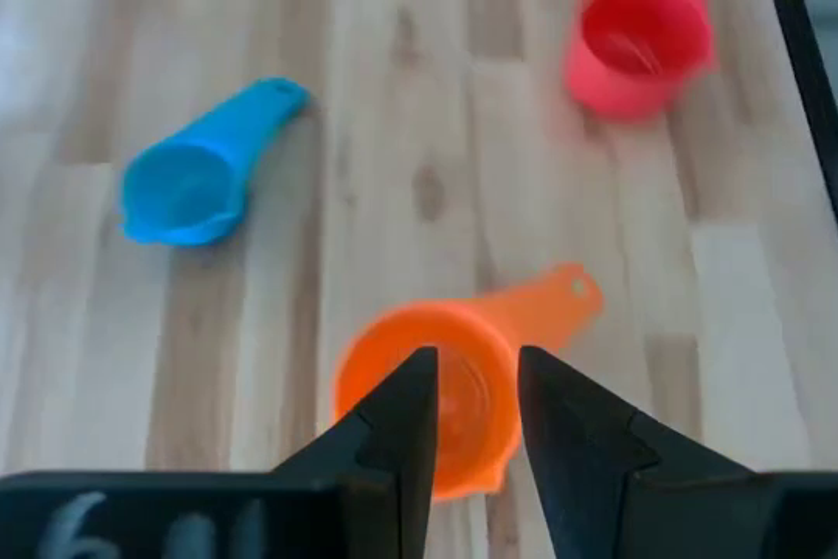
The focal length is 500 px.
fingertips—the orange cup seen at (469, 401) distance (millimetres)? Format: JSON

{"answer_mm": 124}

